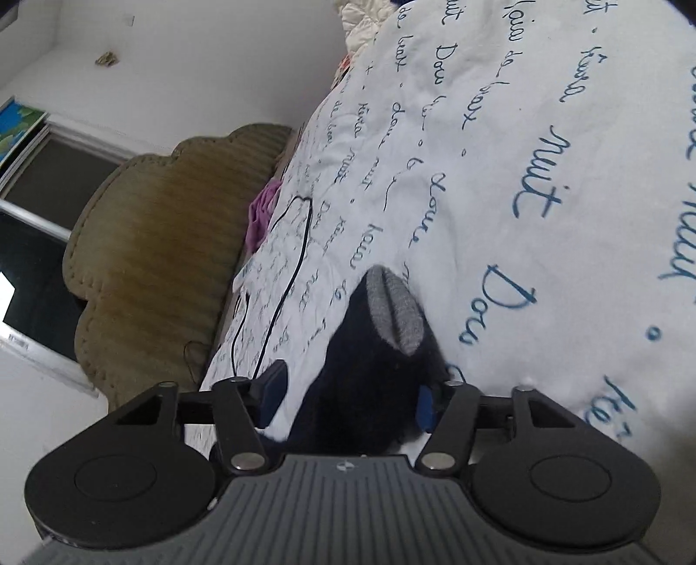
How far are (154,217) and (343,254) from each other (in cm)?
134.2

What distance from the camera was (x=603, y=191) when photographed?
7.6 centimetres

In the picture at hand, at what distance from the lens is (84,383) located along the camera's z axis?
0.917 m

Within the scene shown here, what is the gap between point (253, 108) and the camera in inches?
71.21

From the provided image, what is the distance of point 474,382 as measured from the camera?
0.105 m

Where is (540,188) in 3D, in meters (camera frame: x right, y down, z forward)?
(0.074, -0.038, 0.101)

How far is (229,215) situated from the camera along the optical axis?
1463mm

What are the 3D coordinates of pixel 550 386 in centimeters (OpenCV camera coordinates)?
(6.1, 2.8, 7.8)

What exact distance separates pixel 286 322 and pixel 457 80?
10.58 inches

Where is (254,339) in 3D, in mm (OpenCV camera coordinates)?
(-126, 69, 438)

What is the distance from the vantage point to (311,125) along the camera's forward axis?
47.9cm

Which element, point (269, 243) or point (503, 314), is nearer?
point (503, 314)

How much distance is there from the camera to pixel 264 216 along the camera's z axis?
2.928 ft

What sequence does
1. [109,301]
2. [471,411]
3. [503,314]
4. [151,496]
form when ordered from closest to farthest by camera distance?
[151,496], [471,411], [503,314], [109,301]

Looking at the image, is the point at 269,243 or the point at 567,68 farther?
the point at 269,243

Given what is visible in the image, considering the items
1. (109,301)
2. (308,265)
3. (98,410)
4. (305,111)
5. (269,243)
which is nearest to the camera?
(308,265)

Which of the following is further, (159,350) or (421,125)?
(159,350)

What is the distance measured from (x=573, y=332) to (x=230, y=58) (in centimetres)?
210.7

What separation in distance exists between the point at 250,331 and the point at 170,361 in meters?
0.834

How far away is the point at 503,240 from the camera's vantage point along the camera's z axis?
0.113m

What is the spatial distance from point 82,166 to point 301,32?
1.355 m

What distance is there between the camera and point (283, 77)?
62.54 inches

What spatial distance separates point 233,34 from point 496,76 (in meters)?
1.926
